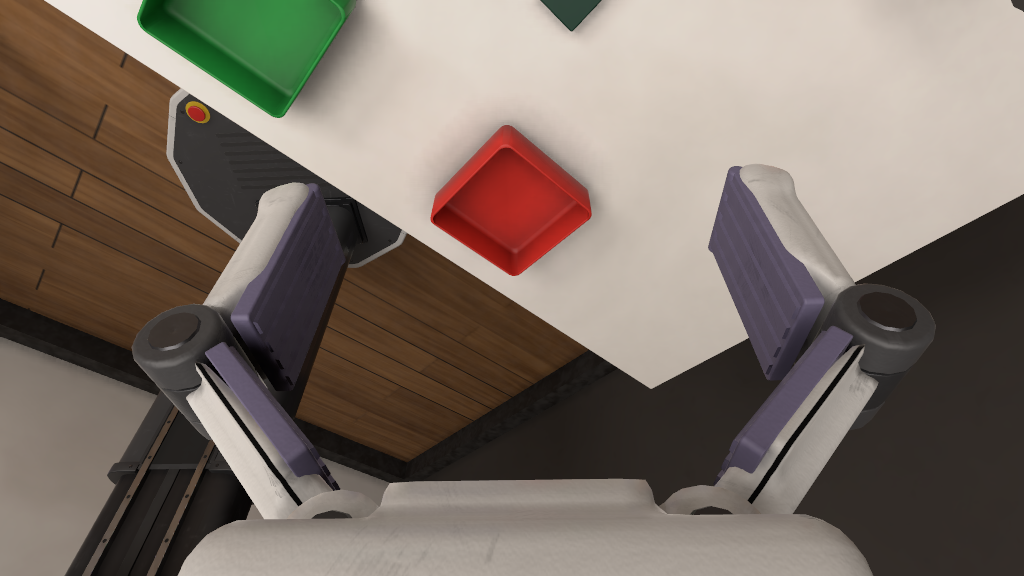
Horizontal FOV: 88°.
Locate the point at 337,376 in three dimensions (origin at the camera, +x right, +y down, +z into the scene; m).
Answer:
(-0.713, 0.361, 2.182)

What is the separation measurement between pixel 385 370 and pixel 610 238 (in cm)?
166.7

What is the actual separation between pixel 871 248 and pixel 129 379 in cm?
241.7

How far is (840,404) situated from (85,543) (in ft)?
3.121

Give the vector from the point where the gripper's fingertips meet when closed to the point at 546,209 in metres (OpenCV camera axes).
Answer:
(0.038, -0.073, 0.488)

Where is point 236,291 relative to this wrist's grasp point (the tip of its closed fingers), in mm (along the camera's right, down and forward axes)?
(-55, 19, -33)

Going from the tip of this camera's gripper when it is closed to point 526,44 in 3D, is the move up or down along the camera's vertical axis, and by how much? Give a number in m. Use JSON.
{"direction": "up", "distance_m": 0.207}

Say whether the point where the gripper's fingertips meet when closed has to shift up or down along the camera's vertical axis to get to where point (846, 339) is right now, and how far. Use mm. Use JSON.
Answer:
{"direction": "down", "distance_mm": 27}

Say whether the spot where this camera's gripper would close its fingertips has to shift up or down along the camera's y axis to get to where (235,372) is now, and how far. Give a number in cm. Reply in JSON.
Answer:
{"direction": "down", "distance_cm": 3.3}

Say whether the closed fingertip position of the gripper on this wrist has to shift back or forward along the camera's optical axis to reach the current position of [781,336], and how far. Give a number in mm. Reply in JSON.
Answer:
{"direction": "back", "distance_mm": 34}

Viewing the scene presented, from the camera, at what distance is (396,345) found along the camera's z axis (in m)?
2.036

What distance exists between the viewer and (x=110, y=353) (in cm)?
203.4

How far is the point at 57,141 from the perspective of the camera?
1.450 meters

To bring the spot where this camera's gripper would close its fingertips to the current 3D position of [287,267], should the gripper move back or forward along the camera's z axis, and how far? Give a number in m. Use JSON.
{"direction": "back", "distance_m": 0.024}

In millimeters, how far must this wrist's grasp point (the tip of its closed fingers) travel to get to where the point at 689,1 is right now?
433

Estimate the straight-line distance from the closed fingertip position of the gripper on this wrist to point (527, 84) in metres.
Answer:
0.427

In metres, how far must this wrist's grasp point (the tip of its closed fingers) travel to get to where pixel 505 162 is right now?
0.460

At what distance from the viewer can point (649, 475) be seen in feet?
5.343

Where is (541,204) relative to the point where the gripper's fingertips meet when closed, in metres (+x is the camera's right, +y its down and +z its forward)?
(0.032, -0.078, 0.483)

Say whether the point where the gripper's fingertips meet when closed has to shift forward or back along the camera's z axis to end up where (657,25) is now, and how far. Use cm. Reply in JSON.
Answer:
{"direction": "forward", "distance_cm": 34.7}
